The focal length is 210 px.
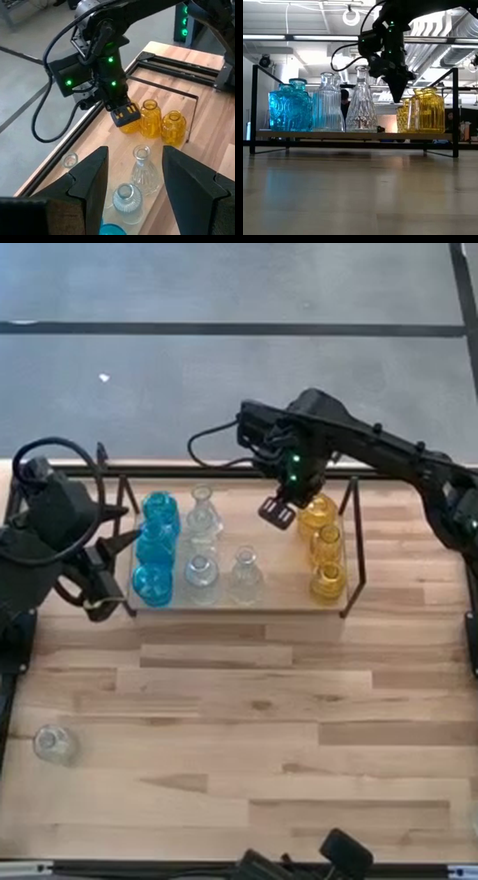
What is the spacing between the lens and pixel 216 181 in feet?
0.223

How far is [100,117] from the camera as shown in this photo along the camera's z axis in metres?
0.720

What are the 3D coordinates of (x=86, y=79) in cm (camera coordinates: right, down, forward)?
(-5.7, -6.9, 38.9)

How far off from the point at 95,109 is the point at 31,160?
117.1 centimetres

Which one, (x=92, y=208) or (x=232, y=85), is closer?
(x=92, y=208)

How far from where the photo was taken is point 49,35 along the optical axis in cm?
298.5

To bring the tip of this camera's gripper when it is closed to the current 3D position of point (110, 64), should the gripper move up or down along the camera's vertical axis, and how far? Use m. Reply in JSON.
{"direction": "up", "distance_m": 0.117}

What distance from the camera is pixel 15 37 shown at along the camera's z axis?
10.056 feet

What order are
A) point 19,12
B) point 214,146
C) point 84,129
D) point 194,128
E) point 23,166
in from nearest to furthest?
point 214,146
point 194,128
point 84,129
point 23,166
point 19,12

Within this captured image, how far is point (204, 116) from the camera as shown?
0.666 meters

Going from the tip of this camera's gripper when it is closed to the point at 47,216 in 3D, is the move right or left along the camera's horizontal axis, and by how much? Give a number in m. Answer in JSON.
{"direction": "left", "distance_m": 0.022}

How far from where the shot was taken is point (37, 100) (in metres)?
2.125

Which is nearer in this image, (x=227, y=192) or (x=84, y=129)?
(x=227, y=192)

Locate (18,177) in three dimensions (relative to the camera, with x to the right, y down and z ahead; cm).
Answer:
(-74.8, 45.1, 159.1)

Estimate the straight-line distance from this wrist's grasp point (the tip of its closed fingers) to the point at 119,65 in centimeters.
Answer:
31.4

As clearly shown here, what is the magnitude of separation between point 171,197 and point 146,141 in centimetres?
49.8

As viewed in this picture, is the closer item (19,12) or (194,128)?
(194,128)

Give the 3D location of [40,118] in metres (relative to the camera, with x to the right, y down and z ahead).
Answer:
(-0.709, 0.015, 1.956)

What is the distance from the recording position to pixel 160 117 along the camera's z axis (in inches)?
21.59

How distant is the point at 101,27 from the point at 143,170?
0.289 metres

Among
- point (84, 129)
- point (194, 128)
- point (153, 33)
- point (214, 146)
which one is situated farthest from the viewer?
point (153, 33)

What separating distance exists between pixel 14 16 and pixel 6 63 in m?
1.118

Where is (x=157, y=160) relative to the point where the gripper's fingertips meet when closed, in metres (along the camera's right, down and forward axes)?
(0.093, 0.090, 0.434)

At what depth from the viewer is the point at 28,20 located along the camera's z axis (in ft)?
11.050

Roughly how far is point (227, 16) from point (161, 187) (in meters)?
0.421

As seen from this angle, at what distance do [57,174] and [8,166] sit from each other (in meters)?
1.285

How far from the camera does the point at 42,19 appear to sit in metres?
3.327
